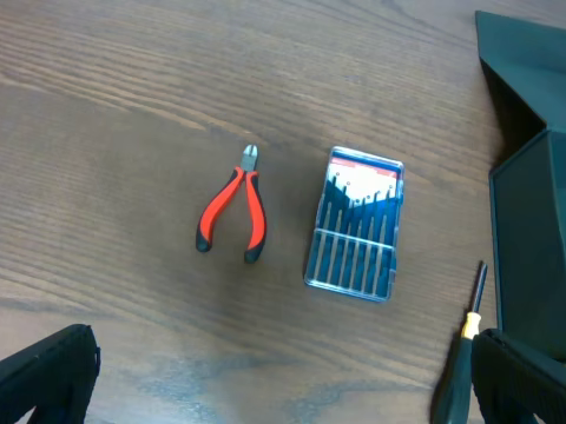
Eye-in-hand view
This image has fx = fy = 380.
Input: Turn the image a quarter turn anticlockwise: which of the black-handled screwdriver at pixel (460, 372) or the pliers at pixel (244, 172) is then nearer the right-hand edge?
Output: The black-handled screwdriver
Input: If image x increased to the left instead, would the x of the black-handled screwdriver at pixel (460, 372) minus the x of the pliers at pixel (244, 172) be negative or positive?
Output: Negative
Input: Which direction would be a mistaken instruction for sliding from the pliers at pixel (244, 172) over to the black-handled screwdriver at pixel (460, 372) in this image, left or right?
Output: Left
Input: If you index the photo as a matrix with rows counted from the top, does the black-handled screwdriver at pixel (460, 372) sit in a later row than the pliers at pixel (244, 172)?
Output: Yes
